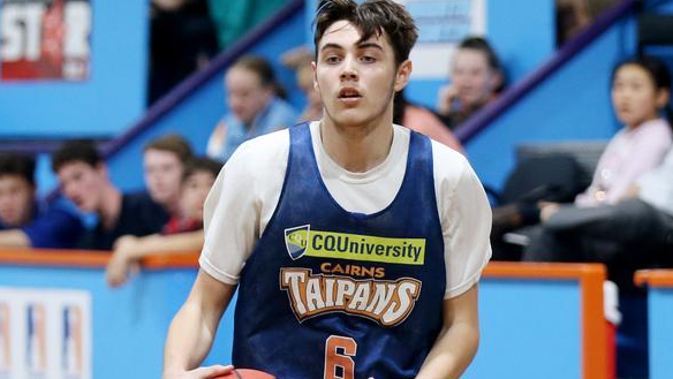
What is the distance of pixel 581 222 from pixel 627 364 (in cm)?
129

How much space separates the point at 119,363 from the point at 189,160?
6.46 feet

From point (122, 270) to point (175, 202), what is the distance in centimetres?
284

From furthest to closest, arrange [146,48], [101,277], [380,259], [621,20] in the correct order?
[146,48]
[621,20]
[101,277]
[380,259]

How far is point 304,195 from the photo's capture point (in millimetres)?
6531

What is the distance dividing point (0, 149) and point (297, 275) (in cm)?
1216

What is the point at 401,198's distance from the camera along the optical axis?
6.52 m

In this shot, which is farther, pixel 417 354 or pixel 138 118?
pixel 138 118

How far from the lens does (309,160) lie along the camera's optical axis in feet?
21.6

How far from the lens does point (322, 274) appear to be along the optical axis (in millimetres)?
6550

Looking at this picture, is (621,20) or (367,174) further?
(621,20)

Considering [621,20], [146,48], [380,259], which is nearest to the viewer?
[380,259]

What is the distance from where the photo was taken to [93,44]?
18003 mm

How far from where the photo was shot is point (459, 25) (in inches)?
569

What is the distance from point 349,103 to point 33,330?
4.73 m

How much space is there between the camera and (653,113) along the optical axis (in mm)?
11791

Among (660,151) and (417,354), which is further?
(660,151)

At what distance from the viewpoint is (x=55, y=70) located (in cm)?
1825

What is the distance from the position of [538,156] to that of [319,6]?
6153 millimetres

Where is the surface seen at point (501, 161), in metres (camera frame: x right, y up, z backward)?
(0.88, 0.15, -13.59)

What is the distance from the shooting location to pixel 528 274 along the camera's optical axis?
9.34 meters

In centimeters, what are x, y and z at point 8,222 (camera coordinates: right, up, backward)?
(-183, -19, -1419)

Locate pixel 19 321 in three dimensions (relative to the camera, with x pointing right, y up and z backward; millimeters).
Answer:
(-1342, -560, -10779)
